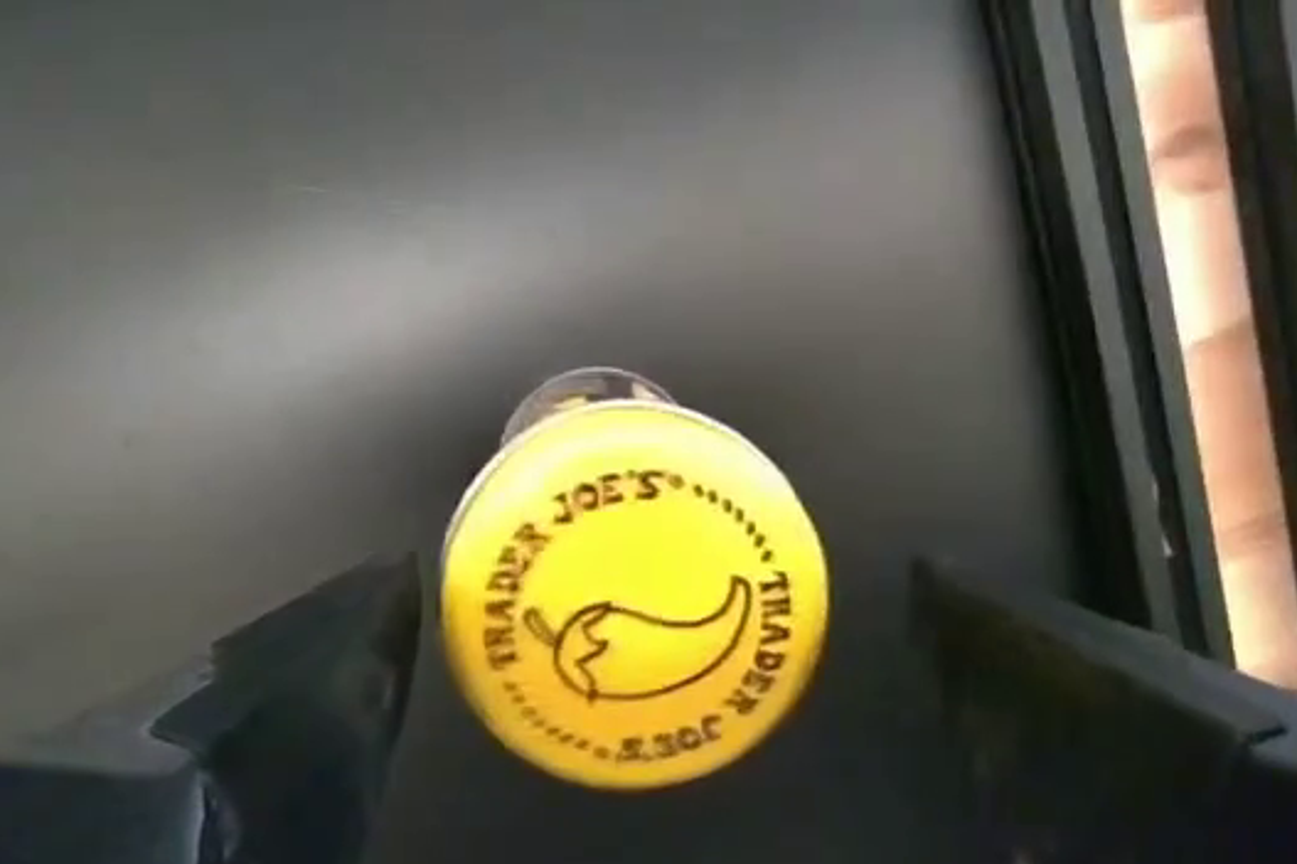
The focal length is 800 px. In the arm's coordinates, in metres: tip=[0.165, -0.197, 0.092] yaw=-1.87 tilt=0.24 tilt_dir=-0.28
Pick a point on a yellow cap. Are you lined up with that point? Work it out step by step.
Yellow cap: at (633, 592)
Spot straight below the gripper: (667, 582)
Offset right in the picture ≈ -0.005 m
Offset up in the picture ≈ 0.004 m
Picture right, in the arm's axes = (cos(yaw), sin(yaw)) = (cos(-1.87), sin(-1.87)) = (-0.295, -0.956)
Picture up, in the arm's axes = (-sin(yaw), cos(yaw)) = (0.956, -0.295)
Move = offset right × picture right + offset up × picture up = -0.005 × (-0.295, -0.956) + 0.004 × (0.956, -0.295) = (0.005, 0.004) m
Target = tip + move = (0.165, -0.197) + (0.005, 0.004) = (0.170, -0.193) m
Length of the move = √(0.005² + 0.004²) = 0.006 m
Lined up (within 0.02 m)? 0.006 < 0.02, so yes
